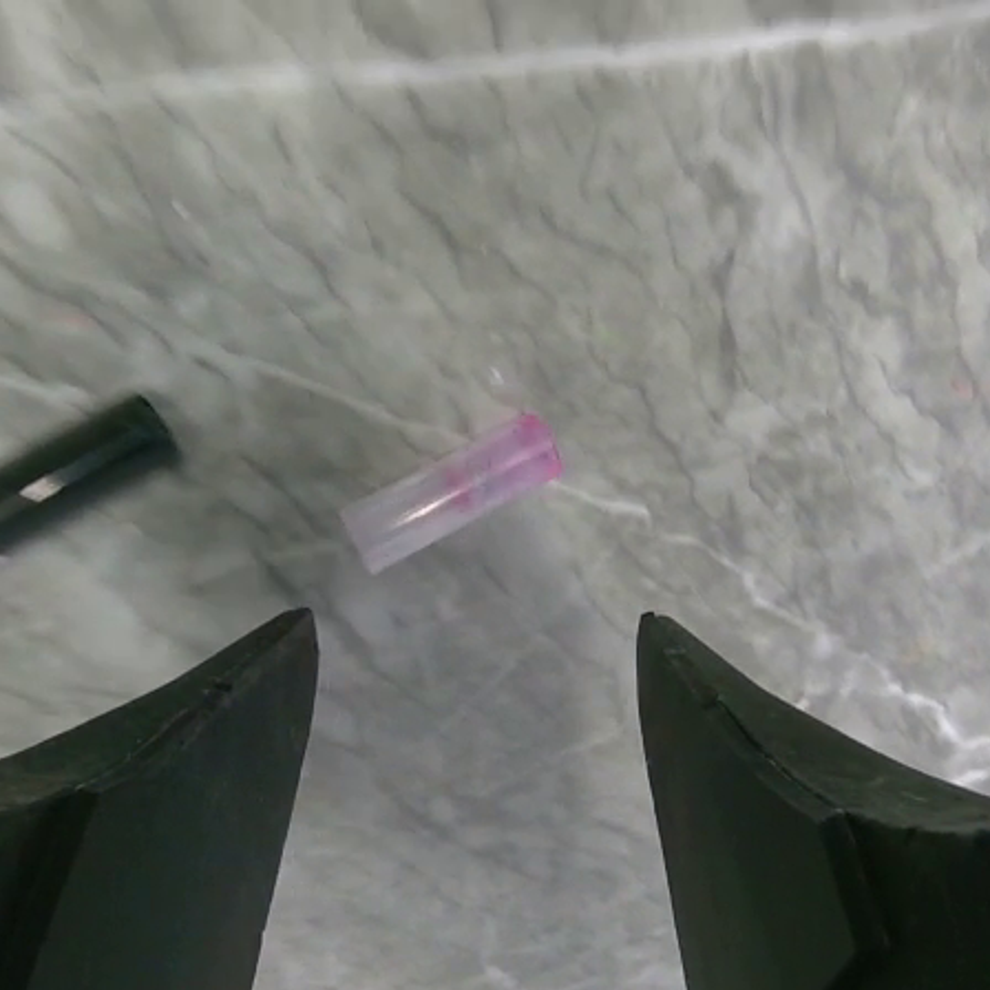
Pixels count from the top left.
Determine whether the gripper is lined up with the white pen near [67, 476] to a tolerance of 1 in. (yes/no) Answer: no
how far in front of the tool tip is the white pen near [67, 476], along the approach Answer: Roughly 0.5 cm ahead of the tips.
